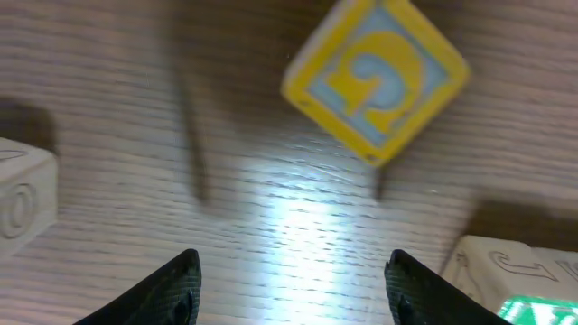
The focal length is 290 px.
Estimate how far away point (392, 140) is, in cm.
6.8
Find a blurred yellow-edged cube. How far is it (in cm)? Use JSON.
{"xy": [375, 77], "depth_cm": 6.2}
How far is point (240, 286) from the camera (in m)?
0.128
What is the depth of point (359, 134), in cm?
6.7
